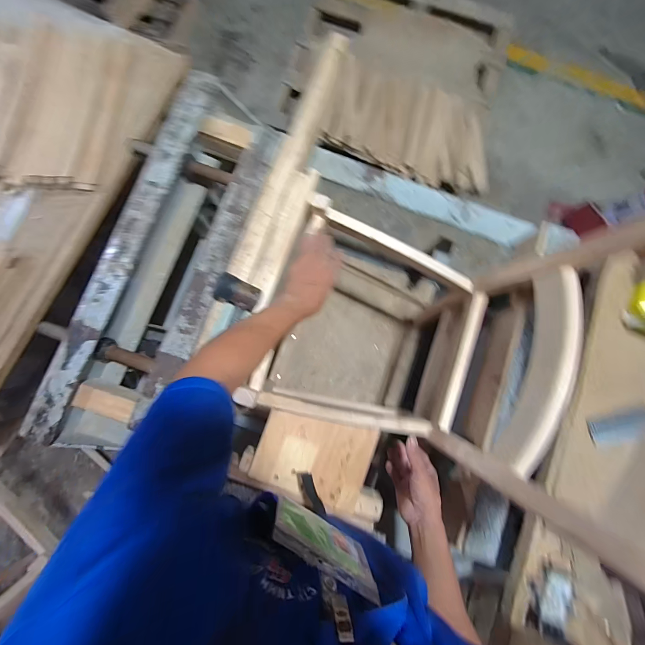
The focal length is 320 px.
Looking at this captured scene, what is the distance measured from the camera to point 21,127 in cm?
68.2

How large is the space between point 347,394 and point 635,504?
3.032 feet

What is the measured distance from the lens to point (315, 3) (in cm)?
165.9

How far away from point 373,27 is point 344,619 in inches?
86.71

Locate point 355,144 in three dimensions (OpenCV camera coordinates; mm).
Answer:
(149, -813, 1440)

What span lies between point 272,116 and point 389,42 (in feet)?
2.300

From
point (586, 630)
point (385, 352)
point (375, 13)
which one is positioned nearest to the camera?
point (586, 630)

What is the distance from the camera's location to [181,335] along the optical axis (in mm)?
630

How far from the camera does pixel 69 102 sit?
0.710m

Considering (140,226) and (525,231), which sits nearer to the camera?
(140,226)

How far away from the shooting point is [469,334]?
673 mm

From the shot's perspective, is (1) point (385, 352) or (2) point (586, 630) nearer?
(2) point (586, 630)

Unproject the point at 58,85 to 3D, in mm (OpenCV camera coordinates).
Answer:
(-589, -529, 703)

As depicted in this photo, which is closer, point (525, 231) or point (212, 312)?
point (212, 312)

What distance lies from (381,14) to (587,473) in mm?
2156

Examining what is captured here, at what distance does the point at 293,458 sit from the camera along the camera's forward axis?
0.624 metres

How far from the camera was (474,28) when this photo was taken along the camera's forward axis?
172.4cm

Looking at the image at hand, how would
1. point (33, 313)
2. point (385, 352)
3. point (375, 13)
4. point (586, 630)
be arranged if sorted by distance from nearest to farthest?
point (586, 630), point (33, 313), point (385, 352), point (375, 13)

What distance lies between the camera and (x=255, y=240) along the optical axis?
2.170 feet

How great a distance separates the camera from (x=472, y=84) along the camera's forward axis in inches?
60.12

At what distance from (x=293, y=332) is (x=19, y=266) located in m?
0.789

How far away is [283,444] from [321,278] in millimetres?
338

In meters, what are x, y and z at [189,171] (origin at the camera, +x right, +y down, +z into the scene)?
(-0.294, -0.335, 0.701)
